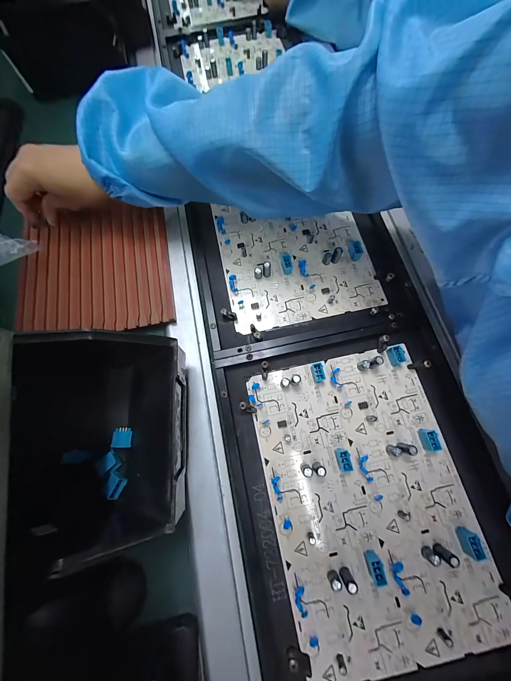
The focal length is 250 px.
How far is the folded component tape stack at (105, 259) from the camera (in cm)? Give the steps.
Endpoints: (20, 267), (169, 267)
Physical size ≈ 18.2 cm
Size in pixels = 169 - 20 = 149 px
Distance from the camera = focal length · physical size / size in pixels = 250 · 18.2 / 149 = 30.5 cm
